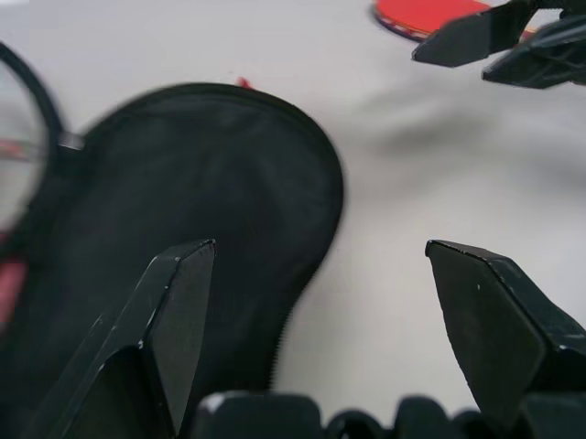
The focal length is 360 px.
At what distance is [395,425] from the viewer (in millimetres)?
56

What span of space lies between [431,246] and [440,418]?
0.057 meters

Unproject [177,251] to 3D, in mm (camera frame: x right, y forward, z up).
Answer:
(-27, 84, -7)

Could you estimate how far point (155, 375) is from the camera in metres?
0.061

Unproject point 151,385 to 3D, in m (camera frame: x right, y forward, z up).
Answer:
(-0.024, 0.061, -0.028)

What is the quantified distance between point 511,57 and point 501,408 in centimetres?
16.0

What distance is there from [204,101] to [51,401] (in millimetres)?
233

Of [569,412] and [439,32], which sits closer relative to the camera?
[569,412]

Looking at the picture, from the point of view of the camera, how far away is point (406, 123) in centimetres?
28.7

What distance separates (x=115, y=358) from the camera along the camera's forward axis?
5.6 centimetres

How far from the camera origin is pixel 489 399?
71 millimetres

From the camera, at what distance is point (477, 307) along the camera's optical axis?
7.6 centimetres

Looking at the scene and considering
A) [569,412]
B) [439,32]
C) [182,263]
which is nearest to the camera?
[569,412]

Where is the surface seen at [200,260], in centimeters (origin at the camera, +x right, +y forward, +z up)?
(-2.3, 8.9, -0.9)

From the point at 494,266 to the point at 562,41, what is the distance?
0.141m

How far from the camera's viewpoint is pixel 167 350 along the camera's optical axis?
2.53 inches

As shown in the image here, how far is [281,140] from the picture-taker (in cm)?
23.9

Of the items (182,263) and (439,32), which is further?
(439,32)

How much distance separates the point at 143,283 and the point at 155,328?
0.040 ft

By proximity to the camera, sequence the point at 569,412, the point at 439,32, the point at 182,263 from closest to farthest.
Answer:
the point at 569,412, the point at 182,263, the point at 439,32

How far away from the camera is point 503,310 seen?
68mm

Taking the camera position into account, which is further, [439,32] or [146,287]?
[439,32]
